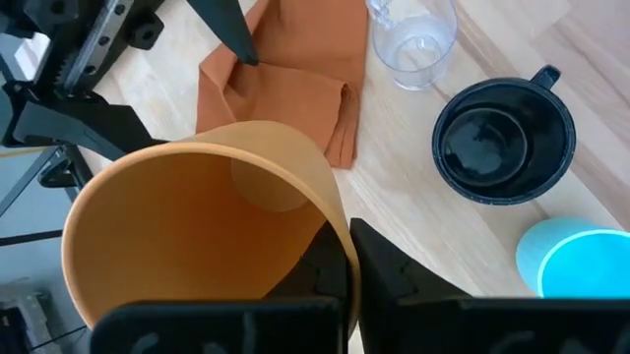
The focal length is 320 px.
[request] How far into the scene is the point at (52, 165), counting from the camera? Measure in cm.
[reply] about 52.2 cm
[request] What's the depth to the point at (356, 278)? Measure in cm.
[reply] about 7.9 cm
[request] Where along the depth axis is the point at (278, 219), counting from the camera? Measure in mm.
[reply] about 179 mm
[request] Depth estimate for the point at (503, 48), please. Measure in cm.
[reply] about 32.6 cm
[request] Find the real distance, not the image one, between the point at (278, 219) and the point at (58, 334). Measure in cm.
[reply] about 240.2 cm
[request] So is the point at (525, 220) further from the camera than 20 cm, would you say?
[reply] yes
